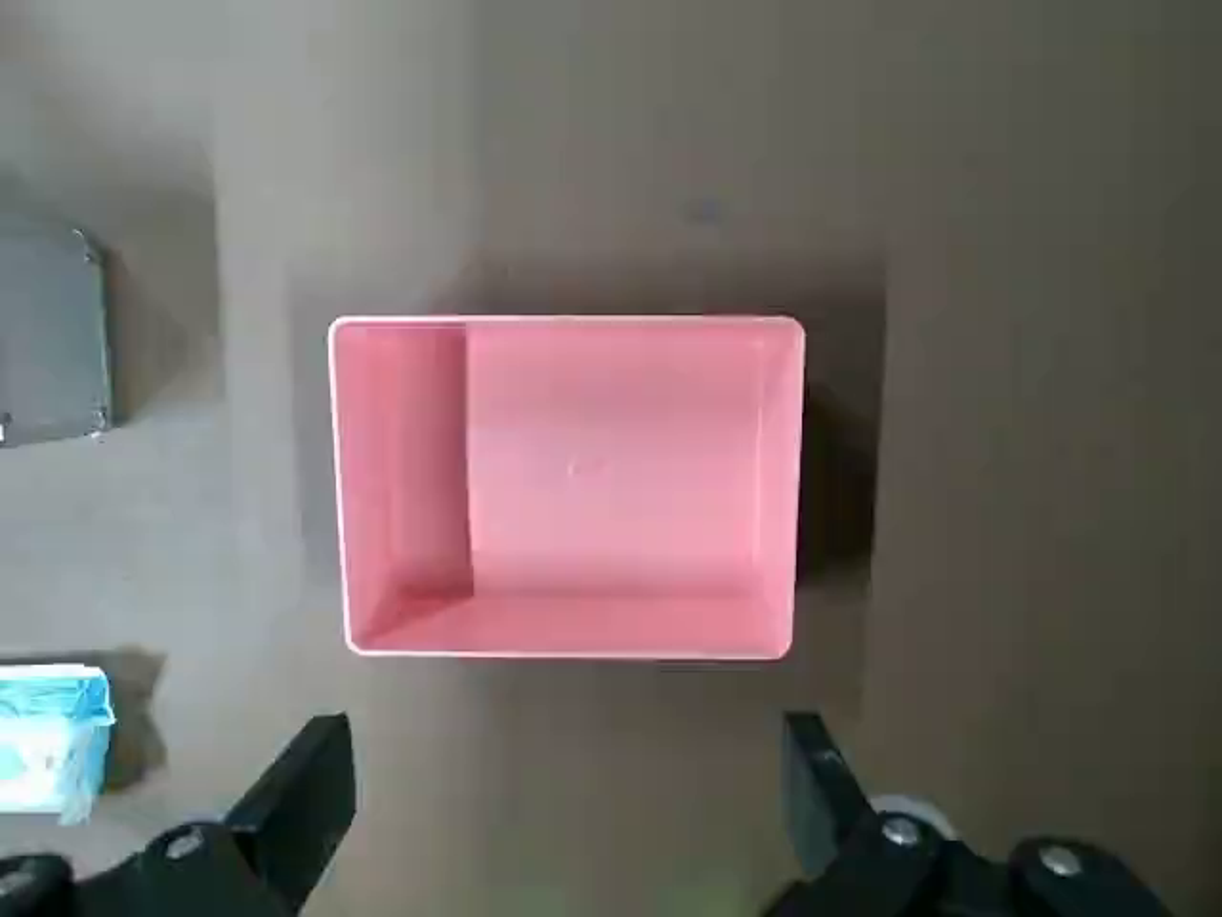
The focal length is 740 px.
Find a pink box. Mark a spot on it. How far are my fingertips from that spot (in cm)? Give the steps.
Where the fingertips would meet: at (572, 721), depth ≈ 15.6 cm
Pink box: at (562, 486), depth ≈ 60.7 cm
Forward = object depth - fingertip depth = 60.7 - 15.6 = 45.1 cm
Right of the fingertips ≈ -3.3 cm
Down from the fingertips ≈ -3.5 cm
Distance = √(forward² + right² + down²) = √(45.1² + (-3.3)² + (-3.5)²) = 45.4 cm
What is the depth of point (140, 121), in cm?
57.5
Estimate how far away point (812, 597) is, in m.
0.624
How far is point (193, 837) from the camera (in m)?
0.097
